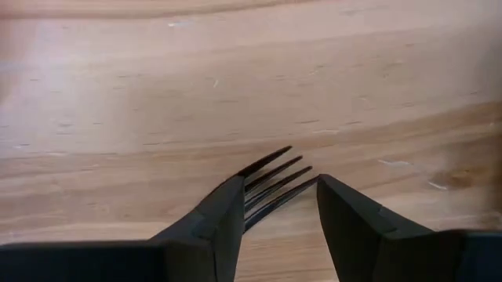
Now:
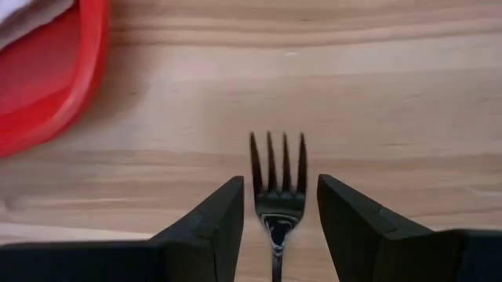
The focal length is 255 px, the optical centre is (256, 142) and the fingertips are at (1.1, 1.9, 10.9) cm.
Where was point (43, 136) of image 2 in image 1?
out of view
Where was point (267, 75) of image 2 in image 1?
[160, 53]
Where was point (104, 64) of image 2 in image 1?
out of view
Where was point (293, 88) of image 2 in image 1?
[196, 66]
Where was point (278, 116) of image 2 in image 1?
[188, 100]
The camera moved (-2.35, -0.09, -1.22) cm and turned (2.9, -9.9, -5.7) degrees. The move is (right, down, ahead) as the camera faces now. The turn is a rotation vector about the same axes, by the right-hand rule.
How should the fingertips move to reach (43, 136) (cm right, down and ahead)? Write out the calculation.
Same point in image 1: out of view, so can't triangulate
Depth ≈ 12.3 cm
Right of the camera = (x − centre x) × depth ÷ focal length = (43 − 256) × 12.3 ÷ 255 = -10.3 cm
Down from the camera = (y − centre y) × depth ÷ focal length = (136 − 142) × 12.3 ÷ 255 = -0.3 cm
Offset = (right, down, depth) − fingertips = (-10.3, -0.3, 12.3) − (1.1, 1.9, 10.9) = (-11.4, -2.2, 1.4) cm
If I closed now, would that point be between the fingertips? no
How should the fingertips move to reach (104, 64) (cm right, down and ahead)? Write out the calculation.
Same point in image 1: out of view, so can't triangulate
Depth ≈ 10.6 cm
Right of the camera = (x − centre x) × depth ÷ focal length = (104 − 256) × 10.6 ÷ 255 = -6.3 cm
Down from the camera = (y − centre y) × depth ÷ focal length = (64 − 142) × 10.6 ÷ 255 = -3.2 cm
Offset = (right, down, depth) − fingertips = (-6.3, -3.2, 10.6) − (1.1, 1.9, 10.9) = (-7.4, -5.1, -0.3) cm
If I closed now, would that point be between the fingertips? no
